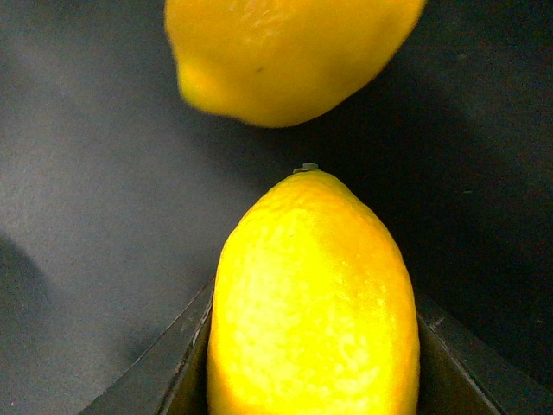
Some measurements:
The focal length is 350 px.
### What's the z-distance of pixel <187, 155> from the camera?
14.1 cm

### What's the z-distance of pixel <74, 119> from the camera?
14.2 cm

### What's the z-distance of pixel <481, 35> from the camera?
14.4 cm

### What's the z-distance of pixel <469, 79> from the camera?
14.2 cm

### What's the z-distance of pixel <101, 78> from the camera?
14.5 cm

